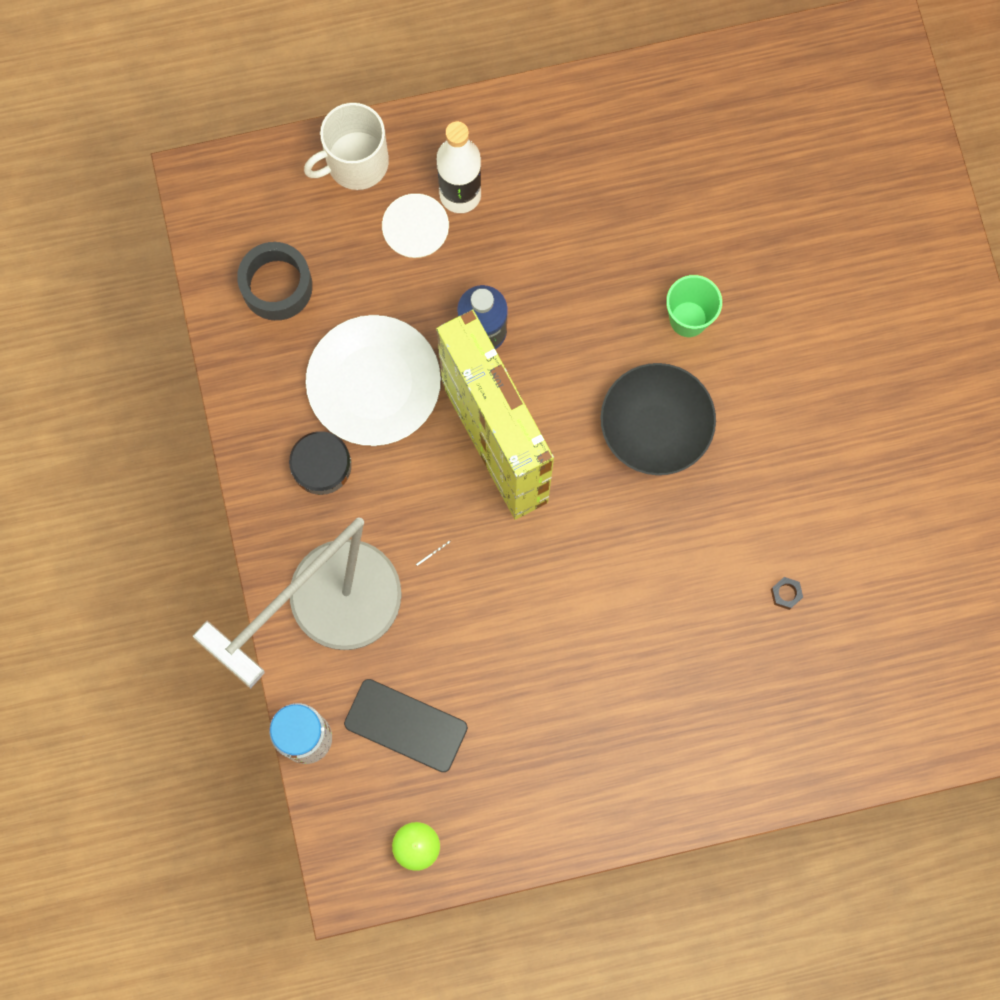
> How far does the camera sit from the mug at (352,147), in feet?
~9.2 feet
> Give the depth of the bottle at (487,311) relative to the camera. Report lengths in feet.
~8.6 feet
> How far into the scene is the phone at (406,725), counting from the camera, in feet?
~8.6 feet
